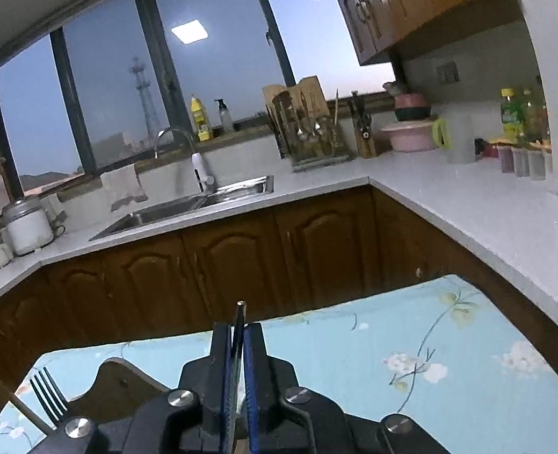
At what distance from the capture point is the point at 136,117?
1761 millimetres

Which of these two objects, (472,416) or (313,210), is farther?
(313,210)

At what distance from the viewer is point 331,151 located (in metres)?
1.495

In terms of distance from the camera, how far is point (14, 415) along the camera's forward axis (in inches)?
13.16

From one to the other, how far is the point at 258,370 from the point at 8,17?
7.906 ft

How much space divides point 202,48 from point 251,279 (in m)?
1.342

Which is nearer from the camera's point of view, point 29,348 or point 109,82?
point 29,348

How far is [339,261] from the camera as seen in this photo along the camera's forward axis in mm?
1233

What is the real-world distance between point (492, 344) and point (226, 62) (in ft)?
5.987

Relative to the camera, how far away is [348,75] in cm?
170.3

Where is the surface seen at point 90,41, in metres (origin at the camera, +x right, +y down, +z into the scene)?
(-1.143, -1.216, 1.617)

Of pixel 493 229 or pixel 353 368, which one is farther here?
pixel 493 229

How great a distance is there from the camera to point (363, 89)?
1719mm

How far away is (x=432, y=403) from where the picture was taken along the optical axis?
0.280 m

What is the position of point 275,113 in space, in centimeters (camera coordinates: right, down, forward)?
(-0.5, -51.1, 143.3)

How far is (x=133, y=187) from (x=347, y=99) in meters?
1.201

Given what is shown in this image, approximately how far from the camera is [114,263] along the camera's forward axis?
1.218 metres
